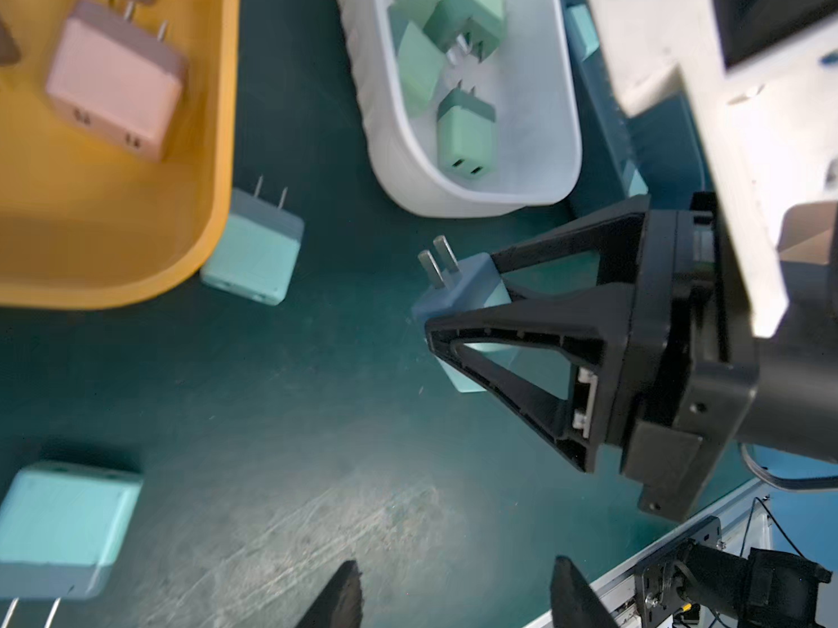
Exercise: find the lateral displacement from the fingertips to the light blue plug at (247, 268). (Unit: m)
left by 0.106
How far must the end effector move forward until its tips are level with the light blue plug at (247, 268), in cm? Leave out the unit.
12.4
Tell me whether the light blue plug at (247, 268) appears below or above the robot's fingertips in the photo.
above
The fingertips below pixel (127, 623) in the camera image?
no
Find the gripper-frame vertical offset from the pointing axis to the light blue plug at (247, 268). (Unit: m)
up by 0.034
